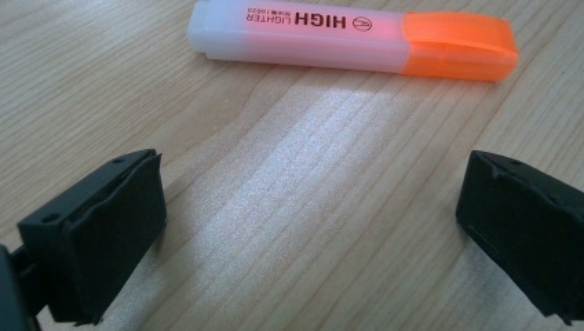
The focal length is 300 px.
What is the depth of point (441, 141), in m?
0.11
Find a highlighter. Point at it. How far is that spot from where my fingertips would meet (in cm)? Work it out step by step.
Where the fingertips would meet: at (319, 182), depth ≈ 11.2 cm
Highlighter: at (441, 44), depth ≈ 10.4 cm
Forward = object depth - fingertip depth = 10.4 - 11.2 = -0.8 cm
Right of the fingertips ≈ 4.2 cm
Down from the fingertips ≈ -4.9 cm
Straight-line distance = sqrt(forward^2 + right^2 + down^2) = sqrt((-0.8)^2 + 4.2^2 + (-4.9)^2) = 6.5 cm
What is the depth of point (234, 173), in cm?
9.9
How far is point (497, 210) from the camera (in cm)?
7.2
